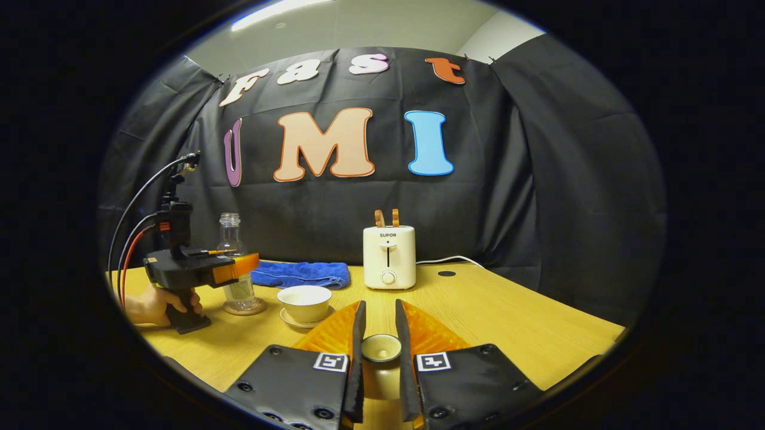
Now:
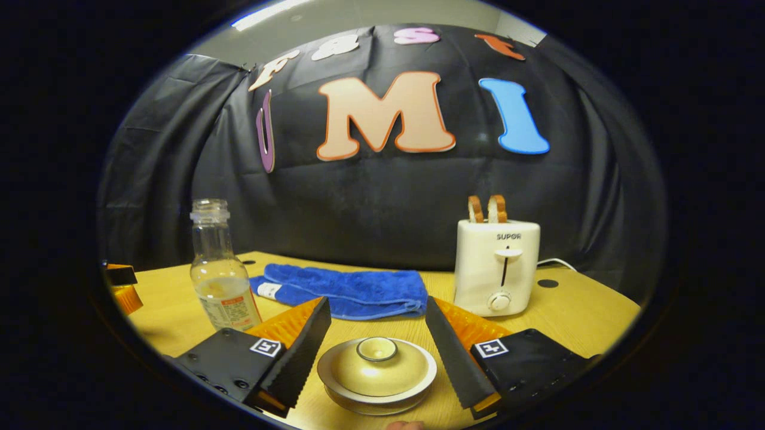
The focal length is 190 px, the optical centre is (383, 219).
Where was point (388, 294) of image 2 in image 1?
[321, 274]
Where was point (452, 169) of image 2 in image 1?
[371, 189]
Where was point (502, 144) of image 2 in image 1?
[411, 169]
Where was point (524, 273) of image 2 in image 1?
[402, 258]
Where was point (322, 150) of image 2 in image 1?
[277, 173]
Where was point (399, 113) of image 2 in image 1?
[335, 146]
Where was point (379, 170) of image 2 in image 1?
[318, 190]
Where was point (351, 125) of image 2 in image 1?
[300, 154]
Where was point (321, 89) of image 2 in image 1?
[280, 121]
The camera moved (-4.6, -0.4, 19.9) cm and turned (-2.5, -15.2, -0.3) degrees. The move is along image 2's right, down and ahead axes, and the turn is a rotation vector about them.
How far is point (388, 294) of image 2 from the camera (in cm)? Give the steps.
Match in image 1: (321, 274)
Lens distortion: too large to triangulate
Estimated depth ≈ 32.5 cm
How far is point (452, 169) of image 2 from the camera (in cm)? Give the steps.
Match in image 1: (371, 189)
Lens distortion: too large to triangulate
Estimated depth ≈ 44.9 cm
